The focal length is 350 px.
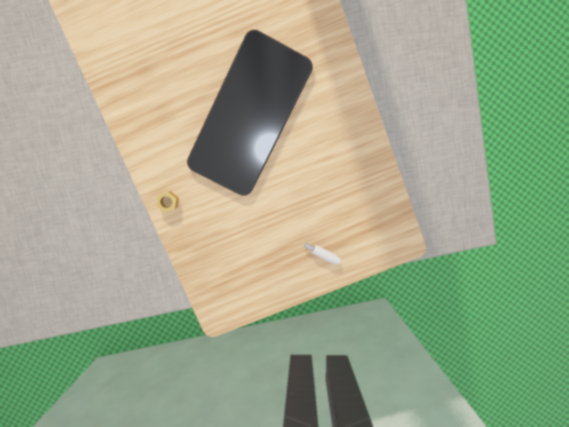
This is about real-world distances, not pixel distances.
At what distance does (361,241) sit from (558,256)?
980 millimetres

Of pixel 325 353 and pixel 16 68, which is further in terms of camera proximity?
pixel 325 353

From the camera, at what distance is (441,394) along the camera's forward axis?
61.4 centimetres

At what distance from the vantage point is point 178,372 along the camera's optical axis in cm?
87.1

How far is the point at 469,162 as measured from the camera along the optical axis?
1.206 ft

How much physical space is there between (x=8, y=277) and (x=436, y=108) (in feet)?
1.617

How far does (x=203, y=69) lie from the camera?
349 millimetres

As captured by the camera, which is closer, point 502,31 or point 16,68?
point 16,68

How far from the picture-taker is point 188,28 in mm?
343

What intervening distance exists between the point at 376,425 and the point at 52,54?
2.234 feet

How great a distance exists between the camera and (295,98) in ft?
1.137

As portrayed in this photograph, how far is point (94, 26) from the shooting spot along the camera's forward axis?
34.1 centimetres

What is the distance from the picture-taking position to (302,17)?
0.343 meters

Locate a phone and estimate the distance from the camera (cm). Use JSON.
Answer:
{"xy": [249, 112], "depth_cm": 34.8}

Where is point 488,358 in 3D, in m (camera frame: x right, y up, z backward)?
(0.631, -0.449, -1.070)

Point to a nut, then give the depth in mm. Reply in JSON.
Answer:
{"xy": [163, 205], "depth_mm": 362}

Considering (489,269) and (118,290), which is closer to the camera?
(118,290)

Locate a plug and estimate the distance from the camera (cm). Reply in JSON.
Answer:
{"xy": [323, 253], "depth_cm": 36.8}

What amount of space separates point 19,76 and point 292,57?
0.904ft

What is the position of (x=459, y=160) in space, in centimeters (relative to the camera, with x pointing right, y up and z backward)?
(18.5, 5.6, -36.7)
